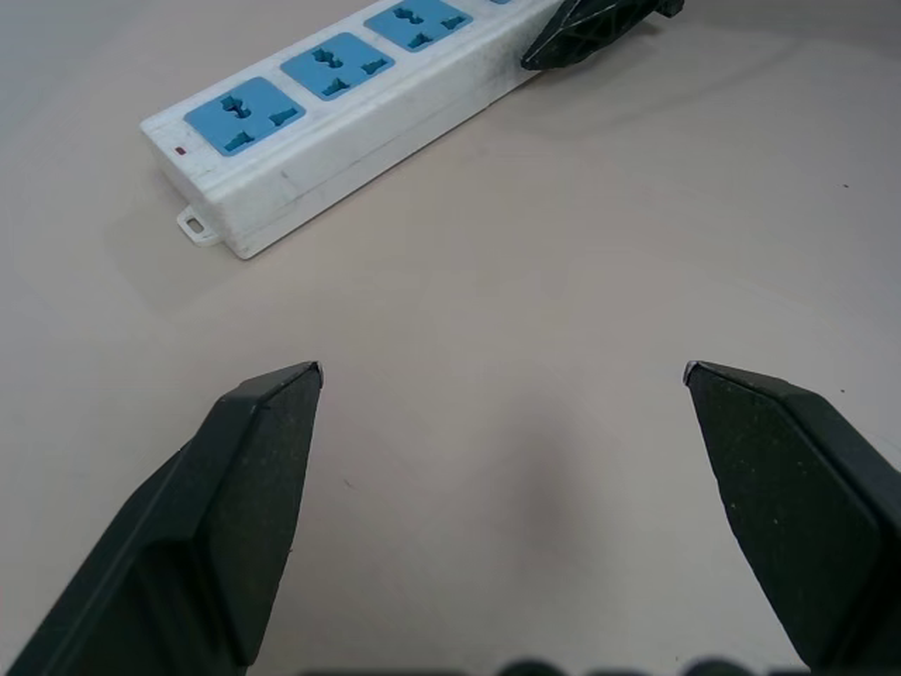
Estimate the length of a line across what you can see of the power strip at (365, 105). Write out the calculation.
True size ~ 5.9 cm
Edge pixels: (326, 29), (395, 162)
Size in the image = sqrt((395 - 326)**2 + (162 - 29)**2) = 150 px
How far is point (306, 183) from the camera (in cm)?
19.0
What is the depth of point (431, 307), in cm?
18.8
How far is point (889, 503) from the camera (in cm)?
5.8
